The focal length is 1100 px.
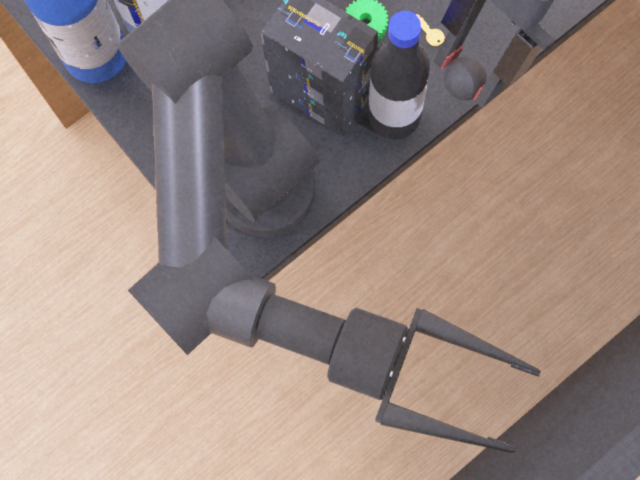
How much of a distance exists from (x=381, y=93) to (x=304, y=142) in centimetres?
9.7

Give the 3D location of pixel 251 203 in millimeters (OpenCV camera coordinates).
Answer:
(-69, -37, 1100)

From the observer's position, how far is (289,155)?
110.2cm

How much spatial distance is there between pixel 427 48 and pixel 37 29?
457mm

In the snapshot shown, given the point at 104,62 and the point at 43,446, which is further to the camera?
the point at 43,446

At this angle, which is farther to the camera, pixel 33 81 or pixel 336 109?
pixel 33 81

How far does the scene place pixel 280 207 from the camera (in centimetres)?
118.9

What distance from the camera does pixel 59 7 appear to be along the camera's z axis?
108.7 centimetres

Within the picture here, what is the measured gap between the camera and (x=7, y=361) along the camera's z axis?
2.12 meters

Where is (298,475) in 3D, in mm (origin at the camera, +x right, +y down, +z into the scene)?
(-40, 440, 2051)

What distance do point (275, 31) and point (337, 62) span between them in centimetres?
7.1

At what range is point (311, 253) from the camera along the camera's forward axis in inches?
84.93

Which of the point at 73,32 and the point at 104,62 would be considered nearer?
the point at 73,32

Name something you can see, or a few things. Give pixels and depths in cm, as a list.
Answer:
- ball [464, 78]: 105.5 cm
- bottle [398, 79]: 109.3 cm

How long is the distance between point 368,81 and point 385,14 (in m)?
0.11

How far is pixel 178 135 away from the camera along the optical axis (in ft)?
3.22

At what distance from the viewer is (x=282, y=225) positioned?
1.19 metres

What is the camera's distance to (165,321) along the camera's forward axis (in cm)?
98.2
